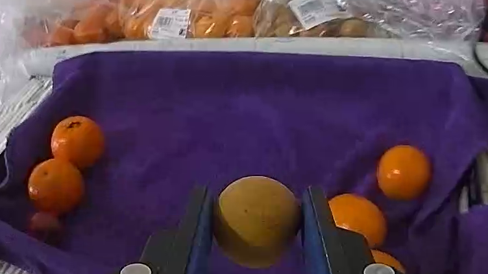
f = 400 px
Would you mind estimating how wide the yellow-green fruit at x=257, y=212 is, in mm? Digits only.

24

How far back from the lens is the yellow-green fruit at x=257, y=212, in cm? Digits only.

10.8

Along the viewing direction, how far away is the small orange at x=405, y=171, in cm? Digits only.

20.7

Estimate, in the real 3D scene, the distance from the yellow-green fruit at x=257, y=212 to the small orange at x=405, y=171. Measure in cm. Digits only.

12.9

